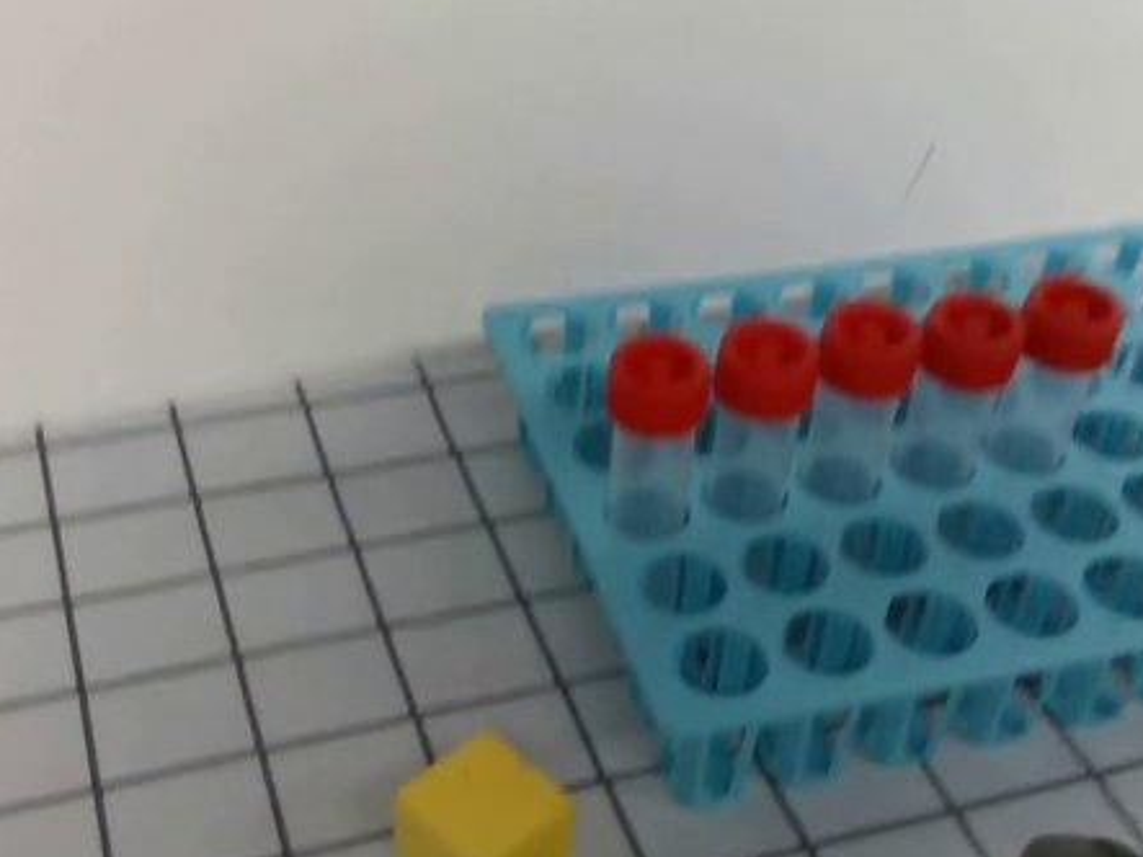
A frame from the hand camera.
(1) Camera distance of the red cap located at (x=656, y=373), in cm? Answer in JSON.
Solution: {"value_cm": 45.7}
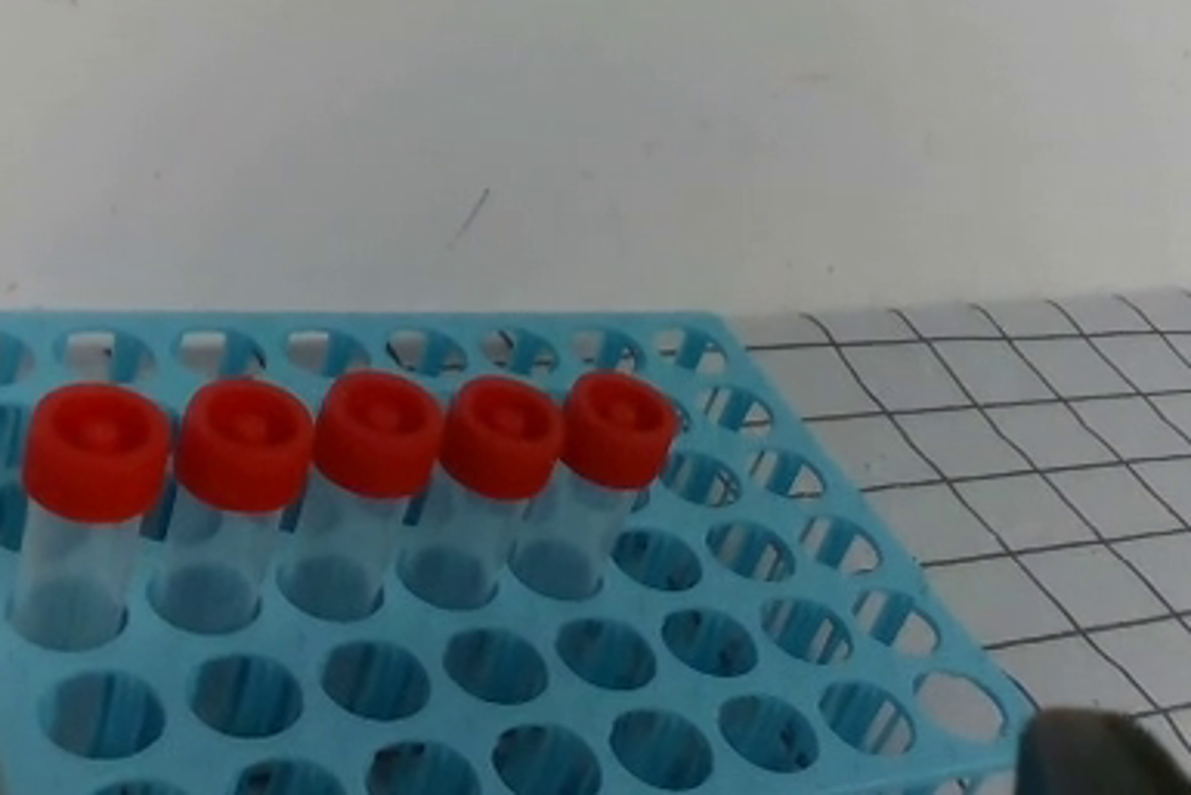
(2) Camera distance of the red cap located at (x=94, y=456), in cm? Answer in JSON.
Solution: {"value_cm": 40.5}
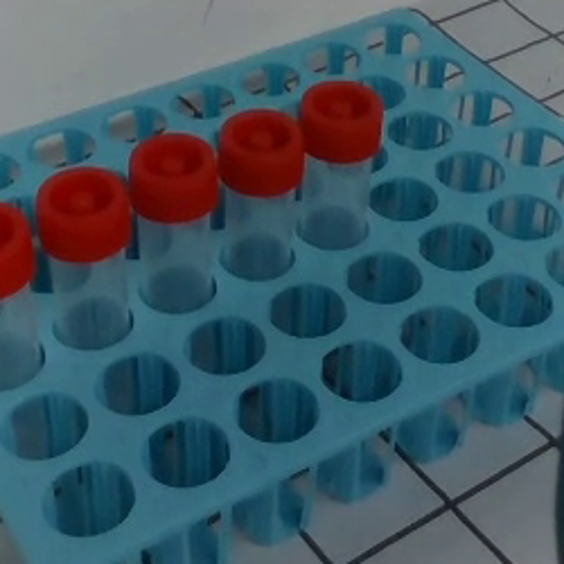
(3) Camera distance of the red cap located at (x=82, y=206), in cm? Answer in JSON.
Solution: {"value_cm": 43.8}
